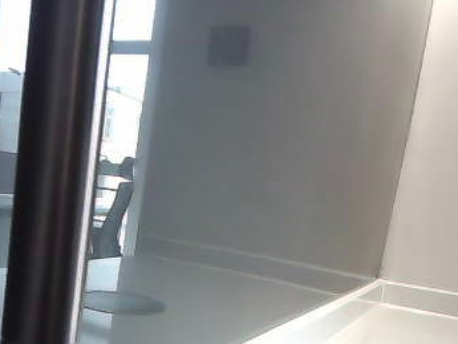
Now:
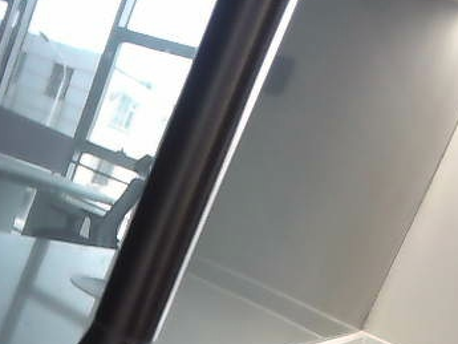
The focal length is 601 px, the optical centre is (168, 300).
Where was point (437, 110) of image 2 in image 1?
[398, 39]
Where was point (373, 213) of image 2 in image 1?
[355, 158]
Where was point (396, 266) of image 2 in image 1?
[397, 206]
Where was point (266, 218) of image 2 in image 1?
[231, 189]
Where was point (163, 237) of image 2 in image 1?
[49, 231]
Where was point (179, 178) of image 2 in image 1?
[49, 165]
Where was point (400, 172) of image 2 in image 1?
[373, 110]
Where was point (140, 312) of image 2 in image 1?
[47, 318]
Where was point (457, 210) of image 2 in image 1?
[446, 135]
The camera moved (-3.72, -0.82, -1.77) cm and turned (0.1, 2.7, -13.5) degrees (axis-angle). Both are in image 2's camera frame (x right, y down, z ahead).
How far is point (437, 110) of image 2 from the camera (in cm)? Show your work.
Same point in image 1: (398, 39)
Lens distortion: small
Corrected for the turn = (398, 39) rotated by (-0.1, -2.7, 13.5) degrees = (419, 102)
Parallax in x = 419 − 437 = -18 px
Pixels from centre = 419 − 168 = 251 px
Depth = (focal length × move right − pixels from centre × move ahead) ÷ parallax = (601 × (-3.72) − 251 × (-1.77)) ÷ (-18) = (-2235.72 − (-444.27)) ÷ (-18) = -1791.45 ÷ (-18) = 99.5 cm
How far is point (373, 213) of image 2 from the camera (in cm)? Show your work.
Same point in image 1: (355, 158)
Lens distortion: small
Corrected for the turn = (355, 158) rotated by (-0.1, -2.7, 13.5) degrees = (352, 205)
Parallax in x = 352 − 373 = -21 px
Pixels from centre = 352 − 168 = 184 px
Depth = (focal length × move right − pixels from centre × move ahead) ÷ parallax = (601 × (-3.72) − 184 × (-1.77)) ÷ (-21) = (-2235.72 − (-325.68)) ÷ (-21) = -1910.04 ÷ (-21) = 91.0 cm
